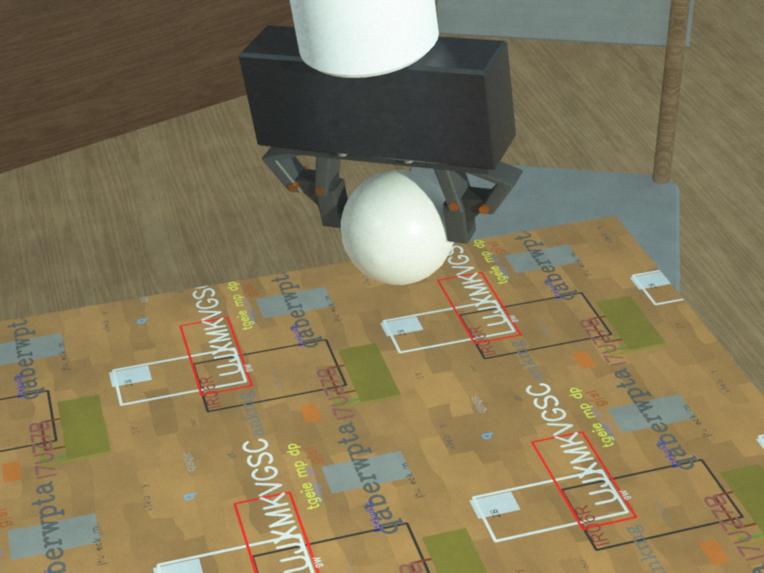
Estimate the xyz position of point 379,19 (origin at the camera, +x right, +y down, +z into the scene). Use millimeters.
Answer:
(-1, -114, 620)

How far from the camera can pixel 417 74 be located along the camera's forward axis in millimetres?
642

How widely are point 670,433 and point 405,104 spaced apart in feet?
1.698

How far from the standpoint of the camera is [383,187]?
70.0cm

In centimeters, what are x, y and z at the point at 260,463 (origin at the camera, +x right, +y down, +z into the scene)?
(-8.9, 13.0, 106.7)

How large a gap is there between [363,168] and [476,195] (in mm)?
2647

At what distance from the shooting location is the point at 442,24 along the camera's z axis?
2.262m

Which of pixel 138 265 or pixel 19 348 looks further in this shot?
pixel 138 265

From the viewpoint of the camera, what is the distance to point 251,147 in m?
3.411

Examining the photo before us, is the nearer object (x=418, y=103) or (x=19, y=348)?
(x=418, y=103)

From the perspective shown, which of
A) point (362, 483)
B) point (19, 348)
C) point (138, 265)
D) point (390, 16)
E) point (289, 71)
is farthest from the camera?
point (138, 265)

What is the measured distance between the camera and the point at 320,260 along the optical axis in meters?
3.010

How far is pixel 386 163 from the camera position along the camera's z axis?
68.6cm

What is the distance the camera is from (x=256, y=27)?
356.0 centimetres

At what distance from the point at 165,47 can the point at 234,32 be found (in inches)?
7.45

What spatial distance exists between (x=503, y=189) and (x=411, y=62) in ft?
0.250

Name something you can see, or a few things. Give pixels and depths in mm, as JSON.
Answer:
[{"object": "ball", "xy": [396, 227], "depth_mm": 692}]

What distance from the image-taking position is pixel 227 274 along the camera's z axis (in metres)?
2.971
